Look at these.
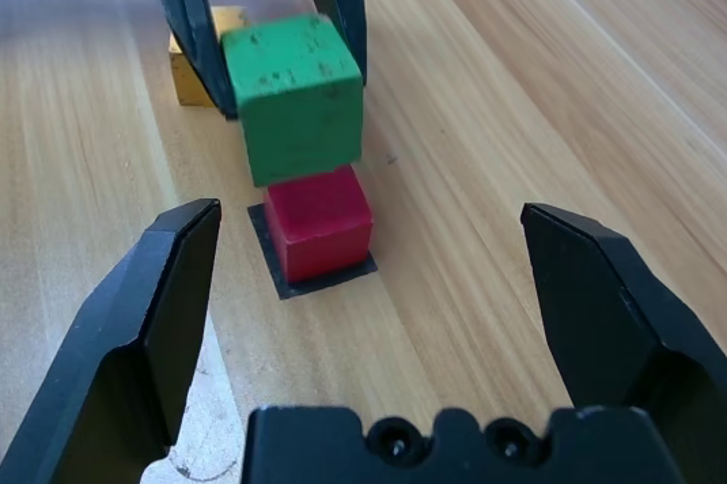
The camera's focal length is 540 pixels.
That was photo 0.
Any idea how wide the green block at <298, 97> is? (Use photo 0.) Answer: 0.041 metres
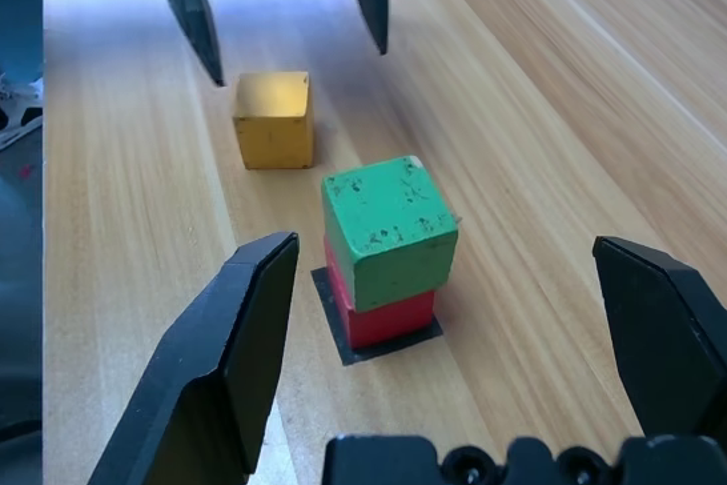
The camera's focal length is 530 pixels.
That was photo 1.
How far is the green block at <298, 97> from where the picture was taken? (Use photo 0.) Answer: 0.170 metres
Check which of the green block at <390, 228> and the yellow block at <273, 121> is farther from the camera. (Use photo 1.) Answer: the yellow block
